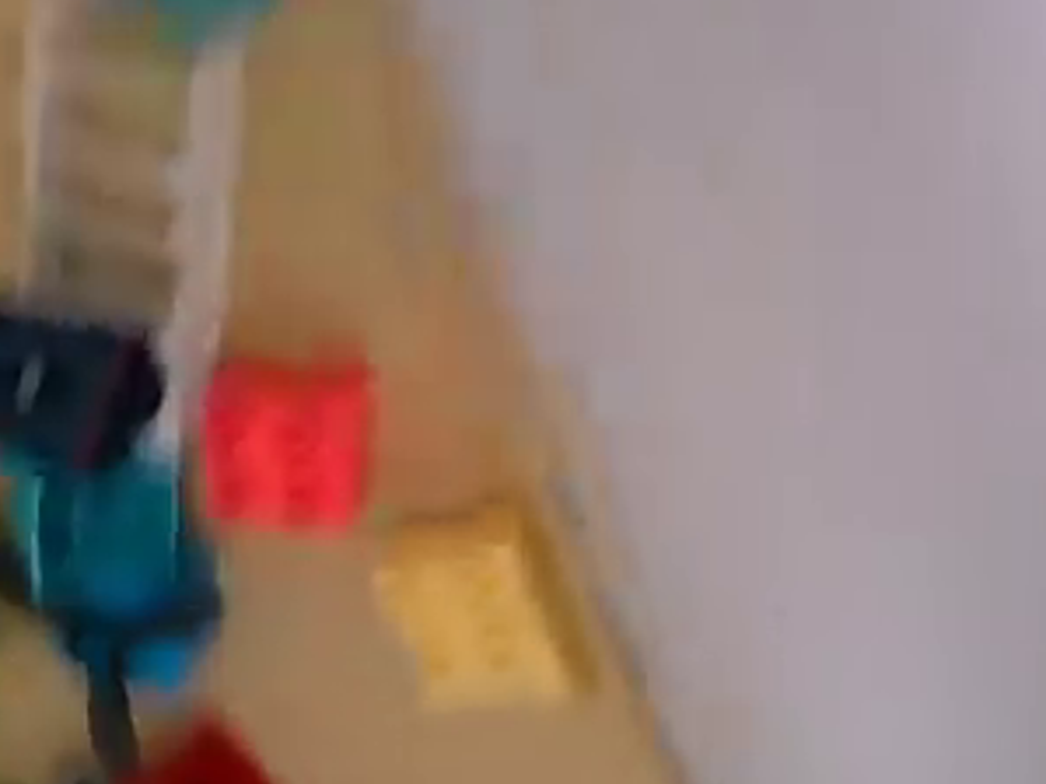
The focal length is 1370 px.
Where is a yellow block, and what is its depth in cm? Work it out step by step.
Location: (470, 596)
Opposite edges: (444, 518), (505, 700)
Size in pixels = sqrt((505 - 444)**2 + (700 - 518)**2) = 192 px
Physical size ~ 4.3 cm
Distance from the camera = focal length * physical size / size in pixels = 1370 * 4.3 / 192 = 30.7 cm
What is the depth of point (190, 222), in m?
0.29
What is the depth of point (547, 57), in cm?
27.1
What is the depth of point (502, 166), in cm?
28.0
